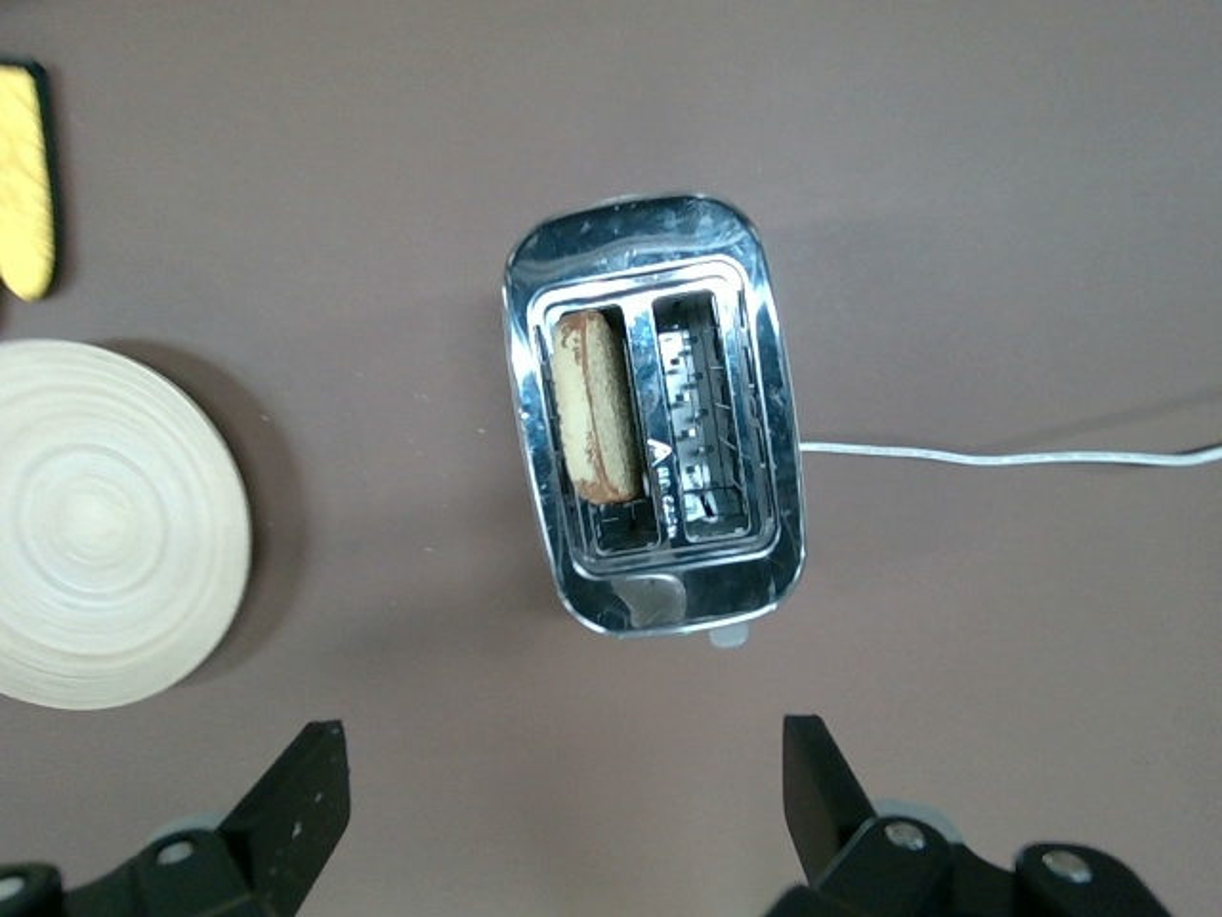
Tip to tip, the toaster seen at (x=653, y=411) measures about 24.7 centimeters.
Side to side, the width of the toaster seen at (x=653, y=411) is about 15.4 centimeters.
